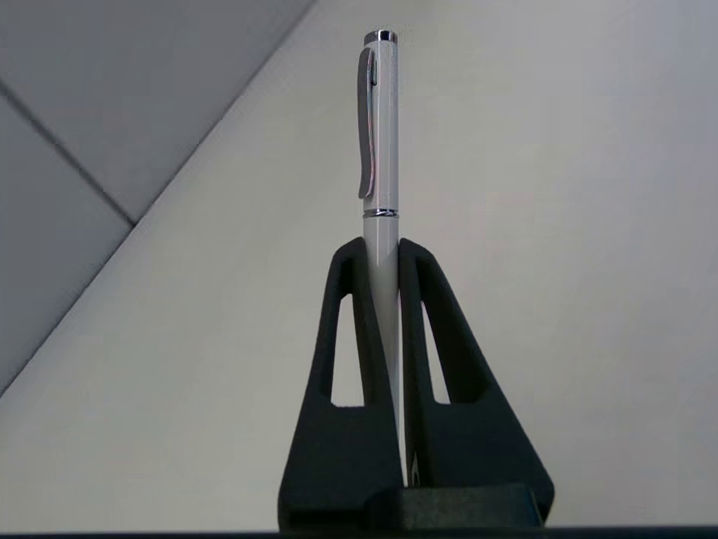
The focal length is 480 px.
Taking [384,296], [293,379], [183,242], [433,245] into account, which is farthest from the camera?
[183,242]

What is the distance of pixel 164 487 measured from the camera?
10.71 inches

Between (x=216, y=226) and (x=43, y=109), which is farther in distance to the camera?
(x=216, y=226)

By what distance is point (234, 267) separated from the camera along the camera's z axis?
1.119 ft

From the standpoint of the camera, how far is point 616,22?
0.401 m

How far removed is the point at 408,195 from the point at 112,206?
221 mm

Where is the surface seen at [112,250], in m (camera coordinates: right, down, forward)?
(-0.191, -0.015, 0.368)

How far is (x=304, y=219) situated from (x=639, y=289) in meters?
0.221

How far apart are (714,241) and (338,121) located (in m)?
0.275

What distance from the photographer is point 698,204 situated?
0.306m

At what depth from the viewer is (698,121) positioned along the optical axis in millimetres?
338

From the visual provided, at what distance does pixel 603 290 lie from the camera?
288mm

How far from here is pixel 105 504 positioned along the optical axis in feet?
0.892

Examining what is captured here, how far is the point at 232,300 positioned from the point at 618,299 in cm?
24.3

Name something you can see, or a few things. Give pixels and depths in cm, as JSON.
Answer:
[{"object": "slim white pen", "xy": [382, 134], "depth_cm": 13.0}]

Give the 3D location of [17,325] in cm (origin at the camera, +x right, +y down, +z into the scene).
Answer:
(-23.1, 3.8, 31.8)

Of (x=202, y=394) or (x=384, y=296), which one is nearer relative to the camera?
(x=384, y=296)

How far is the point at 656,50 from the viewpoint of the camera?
14.89 inches
